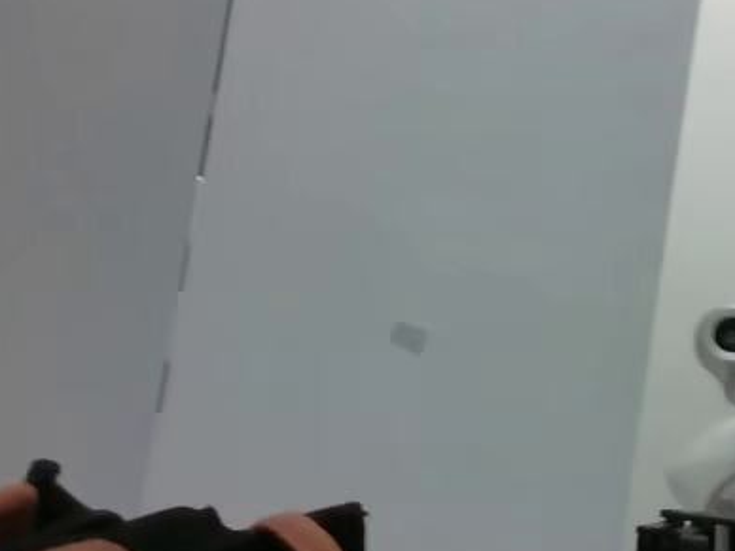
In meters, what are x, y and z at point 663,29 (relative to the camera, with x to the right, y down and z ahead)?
(0.273, -0.228, 1.058)

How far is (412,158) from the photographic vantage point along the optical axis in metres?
1.052

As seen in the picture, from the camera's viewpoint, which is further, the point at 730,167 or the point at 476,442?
the point at 730,167

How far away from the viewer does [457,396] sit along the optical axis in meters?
1.040

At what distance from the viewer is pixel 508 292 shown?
1.045 m

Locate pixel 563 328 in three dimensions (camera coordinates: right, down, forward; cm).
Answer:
(17.8, 4.8, 104.3)

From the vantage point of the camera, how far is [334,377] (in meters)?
1.043

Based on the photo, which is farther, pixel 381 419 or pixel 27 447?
pixel 381 419

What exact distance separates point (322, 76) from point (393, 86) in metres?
0.065

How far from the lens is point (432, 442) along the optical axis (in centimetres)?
103.8

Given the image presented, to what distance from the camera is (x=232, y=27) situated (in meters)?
1.059

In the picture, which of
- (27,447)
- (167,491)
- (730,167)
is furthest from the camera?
(730,167)

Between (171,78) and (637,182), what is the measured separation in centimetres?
42.7

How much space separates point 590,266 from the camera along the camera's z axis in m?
1.046

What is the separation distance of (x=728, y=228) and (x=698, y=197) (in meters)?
0.068

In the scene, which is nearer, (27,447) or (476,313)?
(27,447)

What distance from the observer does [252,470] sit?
3.407 ft

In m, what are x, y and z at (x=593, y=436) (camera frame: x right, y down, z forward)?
(0.204, 0.146, 1.037)

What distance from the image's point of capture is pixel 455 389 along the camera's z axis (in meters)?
1.040

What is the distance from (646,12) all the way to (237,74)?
0.380 meters

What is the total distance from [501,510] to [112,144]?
0.463 meters

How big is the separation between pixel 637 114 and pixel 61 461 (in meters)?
0.585

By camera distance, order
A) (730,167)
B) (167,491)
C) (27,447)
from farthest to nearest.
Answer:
(730,167) > (167,491) > (27,447)
